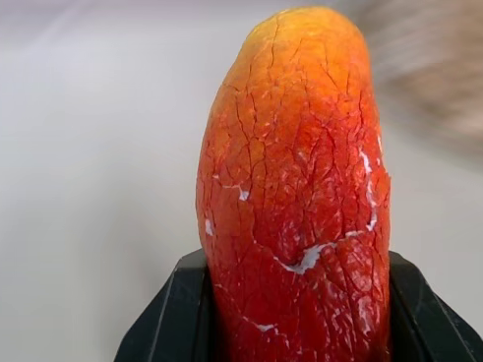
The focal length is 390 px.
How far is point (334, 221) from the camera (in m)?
0.064
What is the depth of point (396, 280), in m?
0.071
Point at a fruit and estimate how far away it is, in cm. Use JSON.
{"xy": [295, 237], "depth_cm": 6.3}
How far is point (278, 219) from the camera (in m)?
0.064
